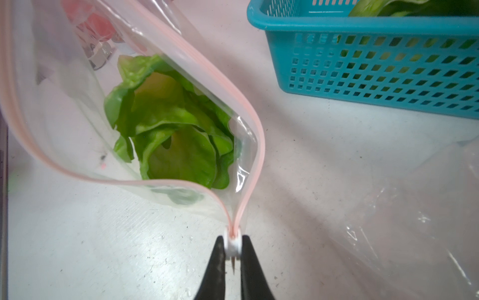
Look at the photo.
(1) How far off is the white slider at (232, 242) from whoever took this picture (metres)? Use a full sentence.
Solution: The depth of the white slider at (232, 242) is 0.087 m.
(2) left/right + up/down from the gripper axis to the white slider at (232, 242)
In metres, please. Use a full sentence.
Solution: The planar move that aligns the end effector with the white slider at (232, 242) is 0.000 m left and 0.009 m up.
